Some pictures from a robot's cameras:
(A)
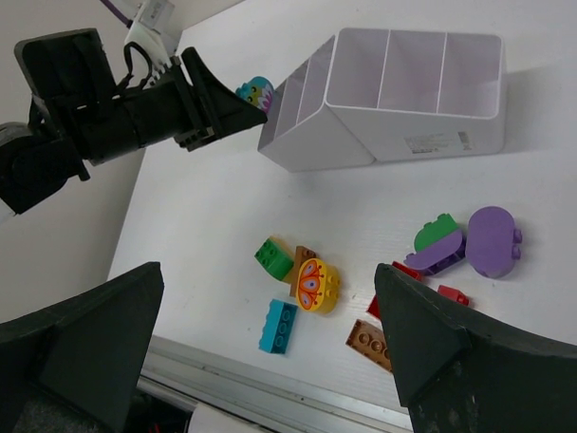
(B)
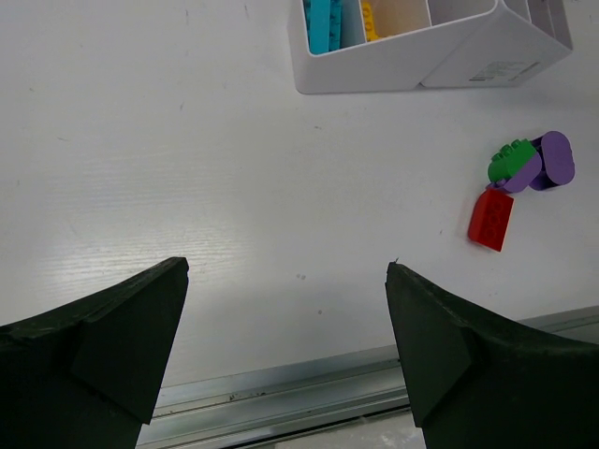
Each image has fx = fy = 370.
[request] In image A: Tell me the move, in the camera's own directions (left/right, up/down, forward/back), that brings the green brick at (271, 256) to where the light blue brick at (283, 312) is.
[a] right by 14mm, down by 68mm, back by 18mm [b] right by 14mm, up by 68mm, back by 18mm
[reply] a
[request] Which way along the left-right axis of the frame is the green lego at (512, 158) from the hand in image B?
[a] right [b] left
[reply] a
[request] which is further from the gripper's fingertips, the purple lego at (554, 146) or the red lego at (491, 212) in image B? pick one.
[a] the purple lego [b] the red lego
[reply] a
